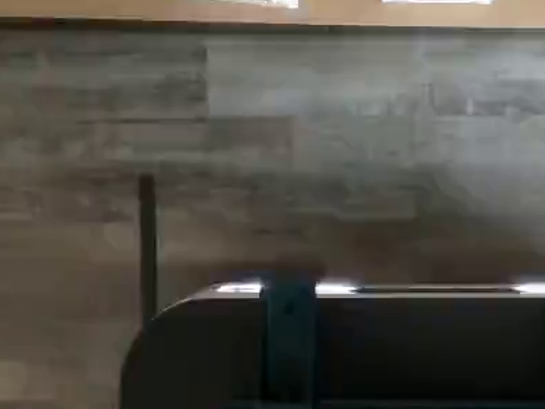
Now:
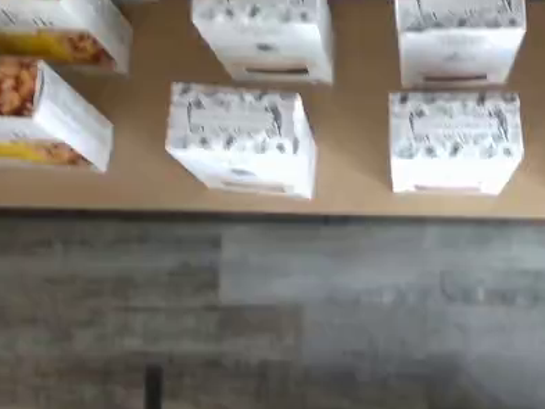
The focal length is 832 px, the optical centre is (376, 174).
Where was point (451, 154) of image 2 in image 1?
out of view
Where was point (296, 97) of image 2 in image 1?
out of view
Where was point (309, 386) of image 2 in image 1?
[301, 195]
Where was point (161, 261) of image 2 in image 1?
[147, 73]
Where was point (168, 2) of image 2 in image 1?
out of view
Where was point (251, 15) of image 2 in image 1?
out of view
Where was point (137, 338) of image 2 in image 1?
[129, 150]
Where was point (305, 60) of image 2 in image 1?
out of view
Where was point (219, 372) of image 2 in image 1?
[212, 182]
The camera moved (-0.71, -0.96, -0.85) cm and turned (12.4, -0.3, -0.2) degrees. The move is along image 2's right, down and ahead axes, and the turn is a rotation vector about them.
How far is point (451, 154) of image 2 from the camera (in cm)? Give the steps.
Match in image 1: out of view, so can't triangulate
Depth ≈ 76.8 cm
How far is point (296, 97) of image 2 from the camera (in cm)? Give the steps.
Match in image 1: out of view, so can't triangulate
Depth ≈ 78.3 cm
